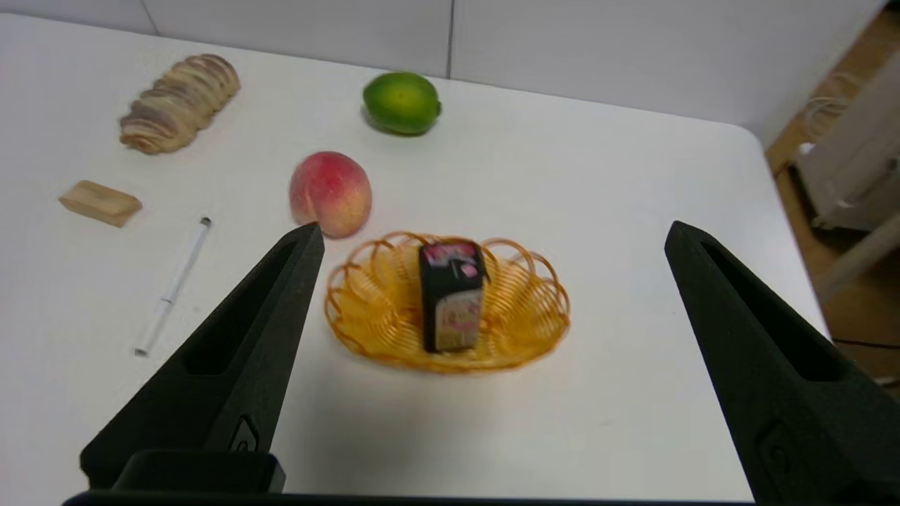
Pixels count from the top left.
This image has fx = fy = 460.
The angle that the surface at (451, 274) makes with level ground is 5°.
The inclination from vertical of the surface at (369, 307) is 64°.
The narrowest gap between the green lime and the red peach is 106 mm.
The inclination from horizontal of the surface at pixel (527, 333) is 37°.
